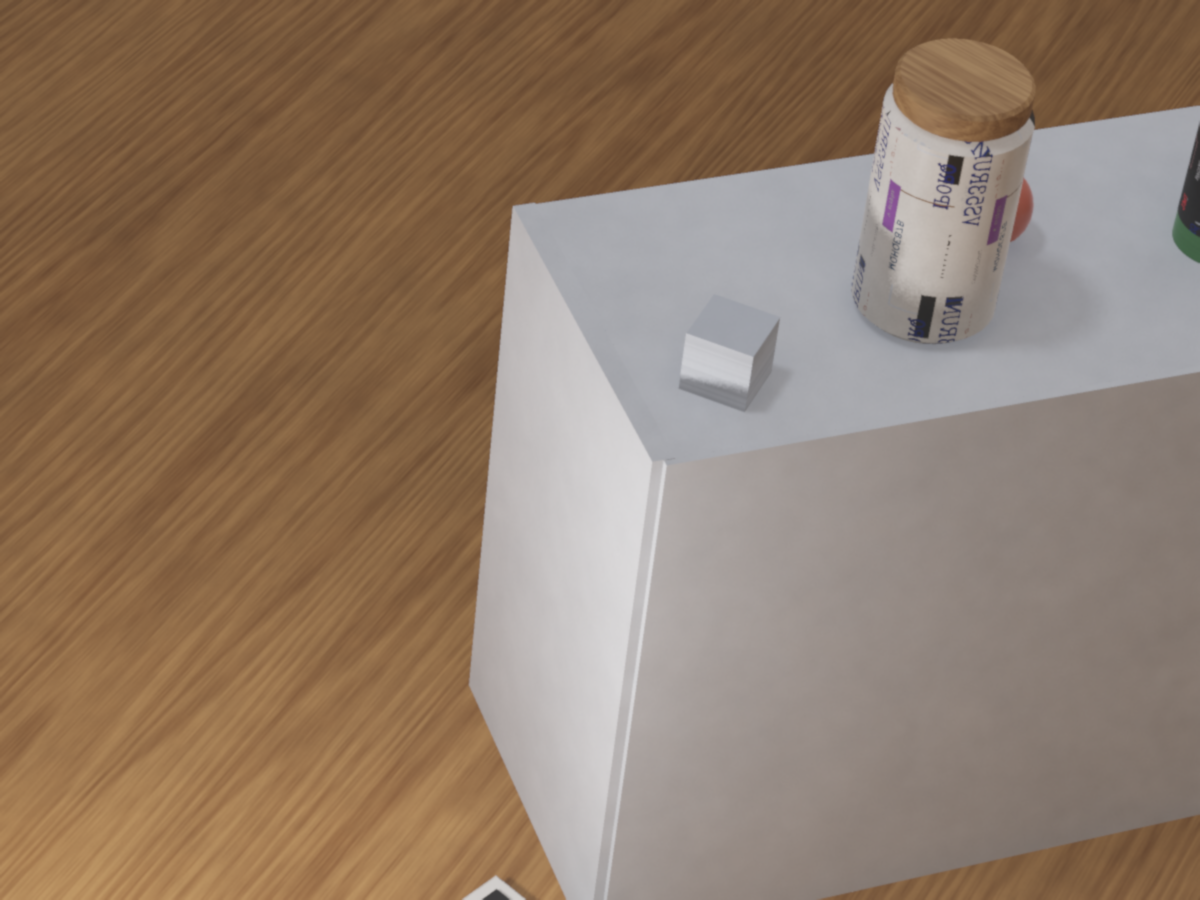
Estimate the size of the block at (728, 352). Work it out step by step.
Physical size ~ 4.7 cm
Opposite edges: (712, 400), (745, 305)
Apparent size = sqrt((745 - 712)**2 + (400 - 305)**2) = 101 px
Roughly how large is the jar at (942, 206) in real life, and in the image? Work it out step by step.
Physical size ~ 14.8 cm
Opposite edges: (918, 342), (972, 40)
Apparent size = sqrt((972 - 918)**2 + (342 - 40)**2) = 307 px
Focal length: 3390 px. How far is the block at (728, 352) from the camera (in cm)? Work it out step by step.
Depth = focal length * physical size / apparent size = 3390 * 4.7 / 101 = 157.8 cm
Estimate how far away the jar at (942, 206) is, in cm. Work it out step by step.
Depth = focal length * physical size / apparent size = 3390 * 14.8 / 307 = 163.4 cm
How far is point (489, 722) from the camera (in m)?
1.902
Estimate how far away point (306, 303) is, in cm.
217.4
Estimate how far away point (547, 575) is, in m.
1.752
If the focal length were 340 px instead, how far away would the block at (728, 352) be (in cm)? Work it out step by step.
Depth = focal length * physical size / apparent size = 340 * 4.7 / 101 = 15.8 cm
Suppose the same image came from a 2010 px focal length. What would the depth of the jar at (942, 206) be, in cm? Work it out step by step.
Depth = focal length * physical size / apparent size = 2010 * 14.8 / 307 = 96.9 cm
